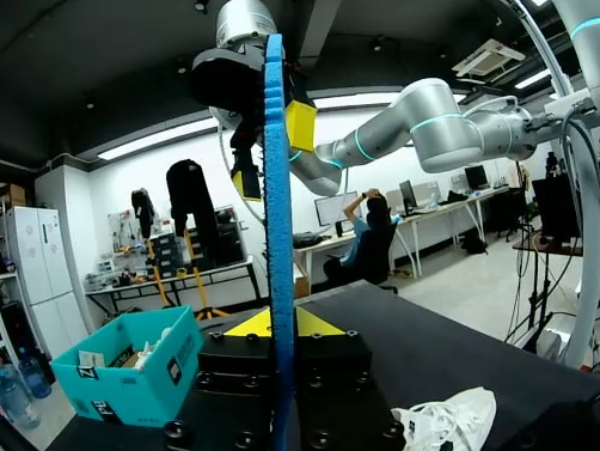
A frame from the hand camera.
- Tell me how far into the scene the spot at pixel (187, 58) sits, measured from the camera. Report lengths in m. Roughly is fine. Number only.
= 2.41
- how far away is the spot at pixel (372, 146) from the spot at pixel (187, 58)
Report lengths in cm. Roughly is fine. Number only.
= 306
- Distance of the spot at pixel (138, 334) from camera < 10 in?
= No
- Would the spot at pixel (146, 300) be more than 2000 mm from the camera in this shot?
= Yes
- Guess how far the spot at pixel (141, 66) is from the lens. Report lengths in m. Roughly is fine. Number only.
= 2.20
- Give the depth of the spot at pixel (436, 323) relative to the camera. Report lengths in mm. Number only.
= 558
